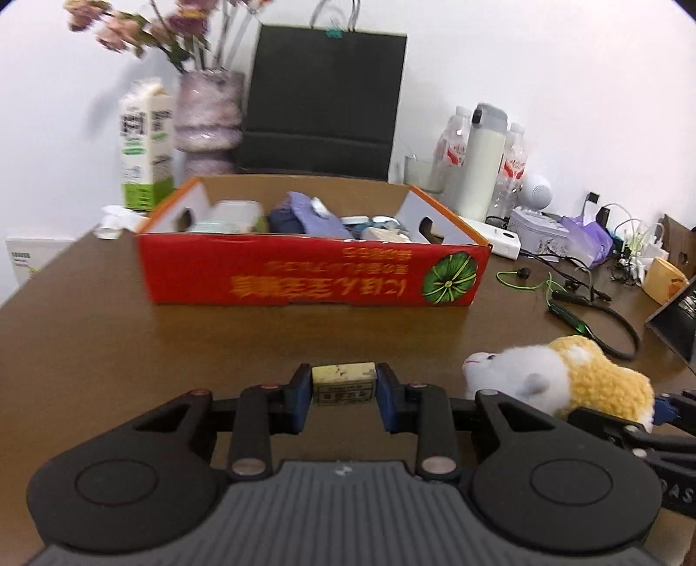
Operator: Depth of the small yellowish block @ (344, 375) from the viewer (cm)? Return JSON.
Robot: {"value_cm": 13.1}
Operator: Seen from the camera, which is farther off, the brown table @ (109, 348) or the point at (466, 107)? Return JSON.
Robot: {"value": "point at (466, 107)"}
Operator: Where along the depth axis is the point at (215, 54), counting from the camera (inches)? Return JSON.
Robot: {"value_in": 15.8}
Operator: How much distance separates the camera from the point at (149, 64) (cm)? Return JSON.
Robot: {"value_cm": 47.7}
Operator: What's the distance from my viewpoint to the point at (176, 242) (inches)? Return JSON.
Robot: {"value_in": 9.2}
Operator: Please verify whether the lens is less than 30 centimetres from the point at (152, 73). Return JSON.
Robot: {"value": false}
